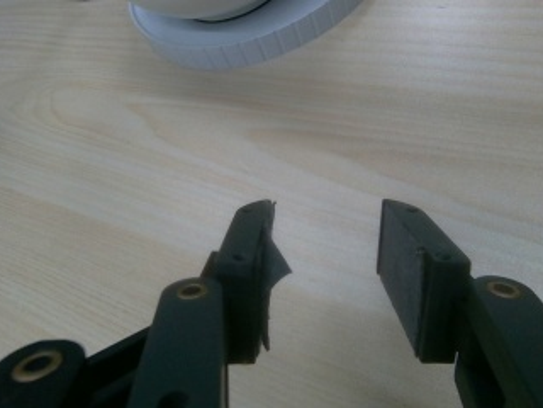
closest between pixel column 280, row 225 and pixel column 307, row 34: pixel column 280, row 225
pixel column 518, row 130 depth from viewpoint: 14.0 centimetres
deeper of pixel column 214, row 172 and pixel column 509, row 186: pixel column 214, row 172
